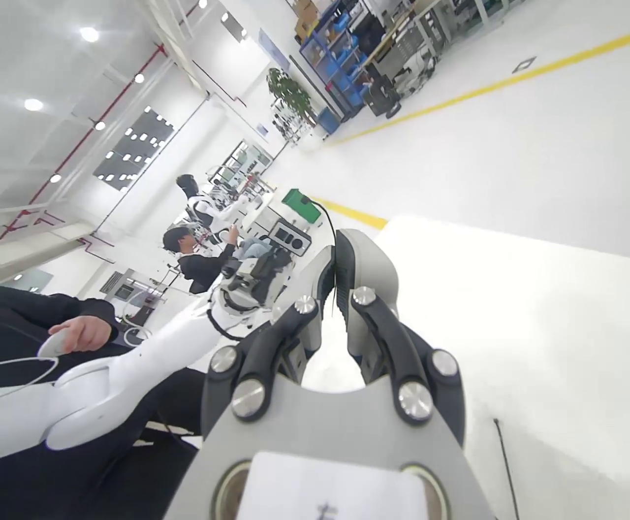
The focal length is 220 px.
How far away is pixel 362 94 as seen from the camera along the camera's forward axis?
11.906 ft

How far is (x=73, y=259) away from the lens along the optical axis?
4.666 m

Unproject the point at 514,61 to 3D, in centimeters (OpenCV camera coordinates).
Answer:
(152.9, -153.5, 185.6)

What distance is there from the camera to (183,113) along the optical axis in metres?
5.278

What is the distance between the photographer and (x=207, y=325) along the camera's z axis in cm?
36.0

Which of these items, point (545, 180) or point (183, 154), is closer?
point (545, 180)

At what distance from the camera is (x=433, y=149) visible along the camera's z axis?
1.966 meters

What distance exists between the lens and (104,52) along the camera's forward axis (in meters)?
3.887

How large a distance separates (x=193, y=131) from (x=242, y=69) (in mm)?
1942

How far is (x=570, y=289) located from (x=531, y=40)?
2.751 meters

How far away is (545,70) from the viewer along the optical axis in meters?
1.542

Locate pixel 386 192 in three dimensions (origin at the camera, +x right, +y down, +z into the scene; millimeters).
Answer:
(503, -487, 2097)

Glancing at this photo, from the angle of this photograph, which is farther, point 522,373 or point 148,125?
point 148,125

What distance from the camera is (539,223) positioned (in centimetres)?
101.5

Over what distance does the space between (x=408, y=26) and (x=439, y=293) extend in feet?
14.082

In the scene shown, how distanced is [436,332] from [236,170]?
6.432 metres

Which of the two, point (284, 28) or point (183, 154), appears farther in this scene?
point (183, 154)

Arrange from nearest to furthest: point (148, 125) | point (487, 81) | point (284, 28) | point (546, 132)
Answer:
point (546, 132), point (487, 81), point (284, 28), point (148, 125)

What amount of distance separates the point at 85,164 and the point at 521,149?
24.787ft

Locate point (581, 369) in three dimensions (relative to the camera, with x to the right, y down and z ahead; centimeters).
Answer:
(26.6, 13.5, 23.5)

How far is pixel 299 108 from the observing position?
4998 mm

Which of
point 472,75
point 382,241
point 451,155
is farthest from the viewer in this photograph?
point 472,75

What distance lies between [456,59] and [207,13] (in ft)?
18.047
